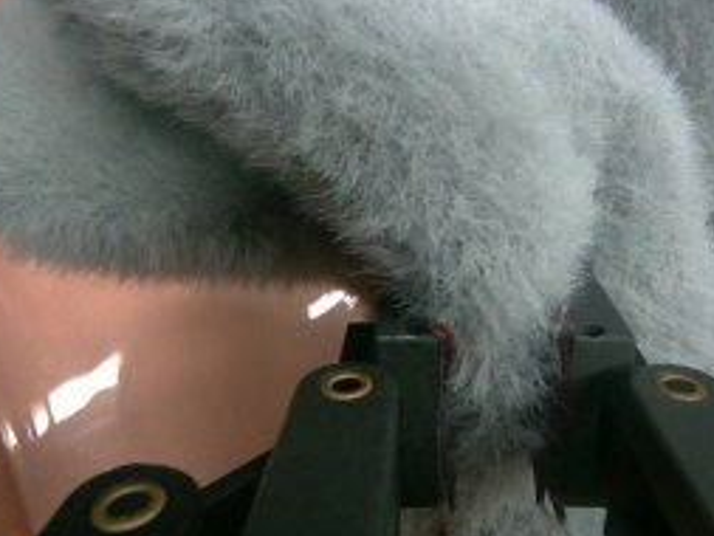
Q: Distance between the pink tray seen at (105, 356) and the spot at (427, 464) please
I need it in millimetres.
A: Roughly 153 millimetres.
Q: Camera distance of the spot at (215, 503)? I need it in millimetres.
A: Roughly 63 millimetres.
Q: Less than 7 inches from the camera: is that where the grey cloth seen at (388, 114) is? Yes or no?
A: Yes.
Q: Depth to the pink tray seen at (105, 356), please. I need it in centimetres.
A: Roughly 20.4 centimetres.
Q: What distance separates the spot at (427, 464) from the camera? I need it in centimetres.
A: Roughly 8.0 centimetres.
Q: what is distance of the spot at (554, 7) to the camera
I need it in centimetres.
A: Roughly 8.5 centimetres.
